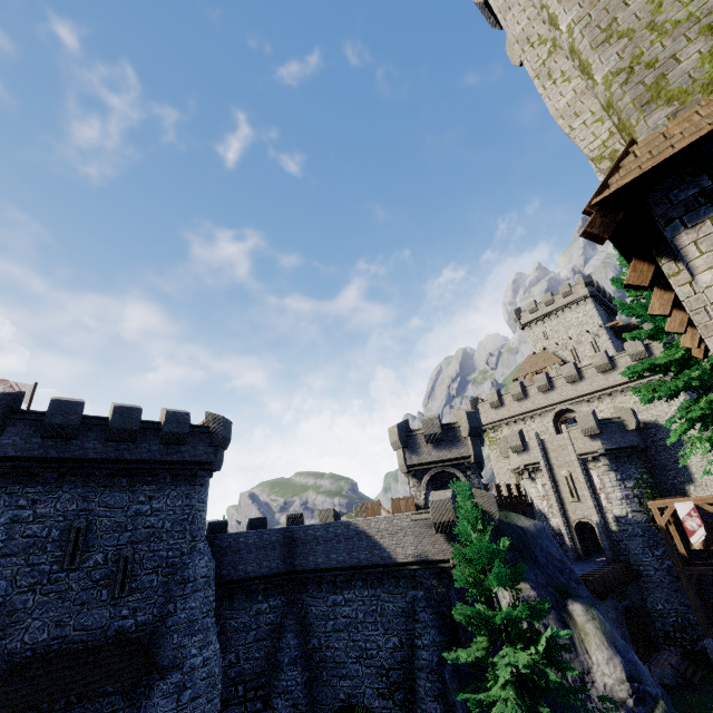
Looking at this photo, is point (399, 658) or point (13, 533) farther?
point (399, 658)

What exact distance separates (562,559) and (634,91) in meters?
25.3

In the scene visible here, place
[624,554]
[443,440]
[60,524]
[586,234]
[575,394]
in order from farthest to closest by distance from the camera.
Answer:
1. [575,394]
2. [624,554]
3. [443,440]
4. [60,524]
5. [586,234]

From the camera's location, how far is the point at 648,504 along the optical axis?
88.2ft

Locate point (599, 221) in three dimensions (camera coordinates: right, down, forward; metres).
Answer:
(3.00, -1.67, 4.40)

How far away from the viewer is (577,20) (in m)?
5.86

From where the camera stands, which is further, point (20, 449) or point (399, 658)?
point (399, 658)

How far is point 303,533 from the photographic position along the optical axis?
23359 mm

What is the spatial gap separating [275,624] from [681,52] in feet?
91.4

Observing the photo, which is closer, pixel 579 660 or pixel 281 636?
pixel 579 660

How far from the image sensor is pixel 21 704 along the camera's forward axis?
13.2 m

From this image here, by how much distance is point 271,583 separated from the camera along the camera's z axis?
22406 millimetres

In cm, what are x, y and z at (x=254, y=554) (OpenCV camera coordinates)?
(-637, 1236, 2228)

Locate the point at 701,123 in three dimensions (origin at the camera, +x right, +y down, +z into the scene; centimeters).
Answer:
(386, -261, 399)

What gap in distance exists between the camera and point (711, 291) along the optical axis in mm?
3926

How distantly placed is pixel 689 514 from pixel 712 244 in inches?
1225

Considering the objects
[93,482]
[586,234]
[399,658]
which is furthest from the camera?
[399,658]

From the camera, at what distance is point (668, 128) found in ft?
14.8

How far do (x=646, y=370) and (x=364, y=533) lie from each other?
56.0 feet

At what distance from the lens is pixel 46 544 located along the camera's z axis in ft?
51.9

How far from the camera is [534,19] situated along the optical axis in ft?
26.0

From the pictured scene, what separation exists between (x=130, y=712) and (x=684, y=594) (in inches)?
1415

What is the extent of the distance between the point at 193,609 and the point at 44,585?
650 centimetres
